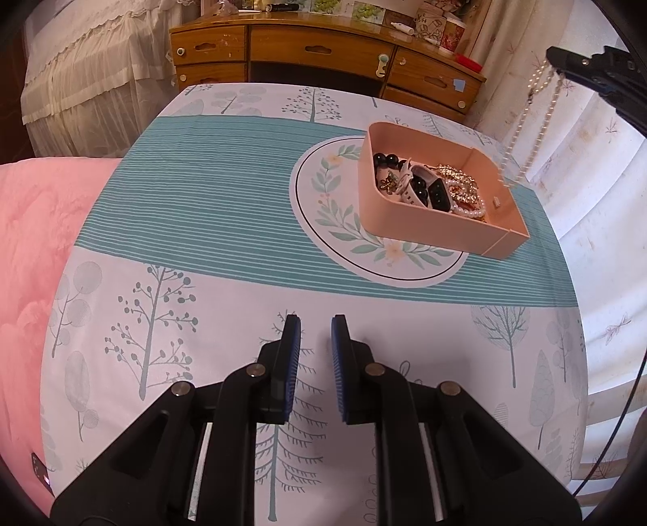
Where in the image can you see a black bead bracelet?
[386, 160]

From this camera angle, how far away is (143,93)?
0.680 m

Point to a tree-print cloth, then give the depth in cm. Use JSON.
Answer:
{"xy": [227, 211], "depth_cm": 21.3}

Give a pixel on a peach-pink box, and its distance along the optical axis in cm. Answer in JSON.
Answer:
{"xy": [425, 227], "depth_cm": 19.9}

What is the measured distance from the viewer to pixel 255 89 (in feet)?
1.125

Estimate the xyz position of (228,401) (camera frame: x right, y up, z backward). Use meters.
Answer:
(-0.027, -0.044, -0.062)

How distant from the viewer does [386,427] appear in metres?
0.053

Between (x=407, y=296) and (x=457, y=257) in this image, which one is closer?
(x=407, y=296)

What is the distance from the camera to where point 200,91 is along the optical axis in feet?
1.089

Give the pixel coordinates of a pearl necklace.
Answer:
(543,130)

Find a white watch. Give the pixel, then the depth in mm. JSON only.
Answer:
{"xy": [440, 195], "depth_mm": 229}

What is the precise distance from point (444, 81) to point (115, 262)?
1001mm

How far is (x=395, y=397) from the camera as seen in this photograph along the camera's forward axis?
6.4cm

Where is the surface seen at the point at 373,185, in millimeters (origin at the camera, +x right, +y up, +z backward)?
(44, 54, -186)

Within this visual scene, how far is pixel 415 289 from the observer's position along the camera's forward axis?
0.648ft

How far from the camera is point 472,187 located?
0.872 ft

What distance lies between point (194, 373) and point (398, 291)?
6.63 inches

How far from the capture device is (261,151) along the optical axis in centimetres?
25.7

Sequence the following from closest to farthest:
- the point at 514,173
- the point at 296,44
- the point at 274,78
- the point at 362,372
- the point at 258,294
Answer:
the point at 362,372 < the point at 258,294 < the point at 514,173 < the point at 296,44 < the point at 274,78

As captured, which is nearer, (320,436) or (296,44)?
(320,436)

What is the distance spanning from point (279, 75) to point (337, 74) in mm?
216

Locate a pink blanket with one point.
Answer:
(37,259)

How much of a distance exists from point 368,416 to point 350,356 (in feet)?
0.082
